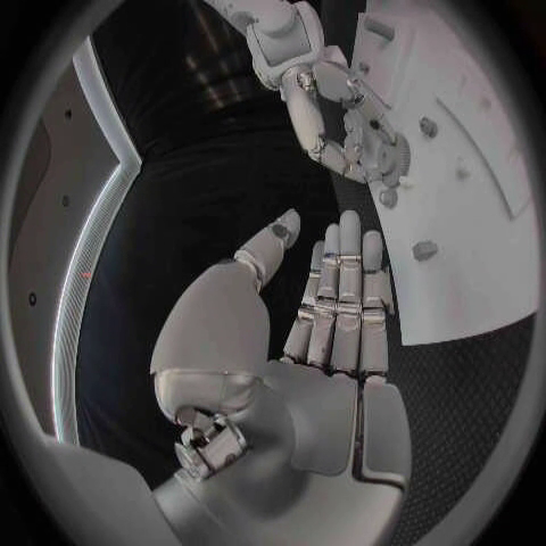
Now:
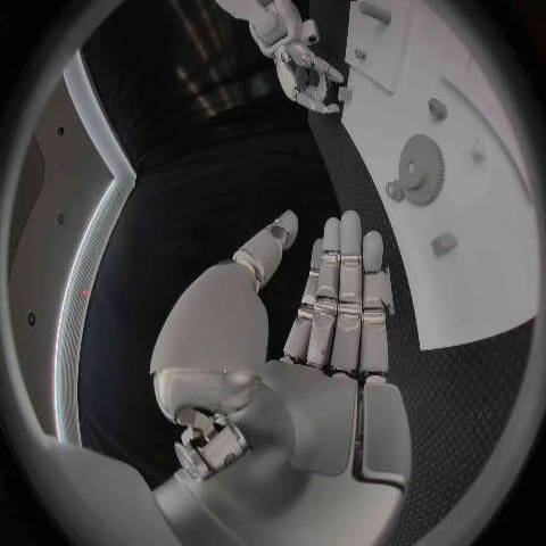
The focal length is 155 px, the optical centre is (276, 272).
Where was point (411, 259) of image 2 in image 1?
[397, 262]
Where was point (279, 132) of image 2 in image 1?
[285, 129]
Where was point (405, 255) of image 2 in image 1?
[393, 258]
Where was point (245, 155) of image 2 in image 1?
[251, 149]
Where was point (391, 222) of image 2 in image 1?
[382, 227]
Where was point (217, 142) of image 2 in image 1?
[224, 135]
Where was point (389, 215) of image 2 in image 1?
[381, 220]
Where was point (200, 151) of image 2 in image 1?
[207, 142]
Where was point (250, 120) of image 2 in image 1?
[258, 114]
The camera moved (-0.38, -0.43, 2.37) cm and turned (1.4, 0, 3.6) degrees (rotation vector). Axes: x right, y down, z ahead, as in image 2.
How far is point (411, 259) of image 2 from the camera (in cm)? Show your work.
In image 1: (397, 262)
Lens distortion: too large to triangulate
Estimated depth ≈ 15.2 cm
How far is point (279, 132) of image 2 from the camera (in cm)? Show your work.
In image 1: (285, 129)
Lens distortion: too large to triangulate
Estimated depth ≈ 108.4 cm
